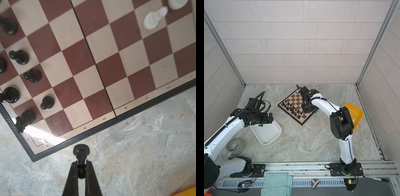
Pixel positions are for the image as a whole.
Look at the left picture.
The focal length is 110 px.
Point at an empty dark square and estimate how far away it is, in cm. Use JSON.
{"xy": [58, 122], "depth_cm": 15.8}
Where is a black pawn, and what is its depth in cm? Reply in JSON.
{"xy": [81, 151], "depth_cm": 10.0}
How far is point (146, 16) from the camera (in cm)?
12.6
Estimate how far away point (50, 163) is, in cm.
19.4
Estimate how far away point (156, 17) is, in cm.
12.0
